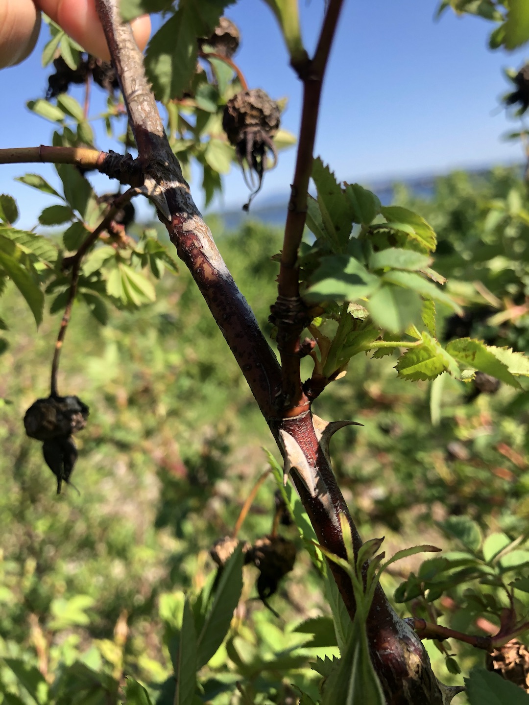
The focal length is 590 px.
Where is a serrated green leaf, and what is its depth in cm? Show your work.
Location: (221, 608)
Endpoints: (200, 668), (242, 545)
Span in pixels = √((242 - 200)² + (668 - 545)²) = 130 px
True span ≈ 2.4 cm
Depth = focal length · true span / span in pixels = 590 · 2.4 / 130 = 10.9 cm
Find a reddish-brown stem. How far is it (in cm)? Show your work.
Location: (75, 280)
Endpoints: (50, 392), (129, 188)
Span in pixels = √((129 - 50)² + (392 - 188)²) = 219 px
True span ≈ 4.6 cm
Depth = focal length · true span / span in pixels = 590 · 4.6 / 219 = 12.4 cm
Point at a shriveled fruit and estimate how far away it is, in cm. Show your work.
Location: (252, 132)
Endpoints: (248, 208), (250, 91)
Span in pixels = √((250 - 248)² + (208 - 91)²) = 117 px
True span ≈ 2.7 cm
Depth = focal length · true span / span in pixels = 590 · 2.7 / 117 = 13.6 cm
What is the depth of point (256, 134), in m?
0.137
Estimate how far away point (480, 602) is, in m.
0.115
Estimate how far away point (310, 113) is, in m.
0.065
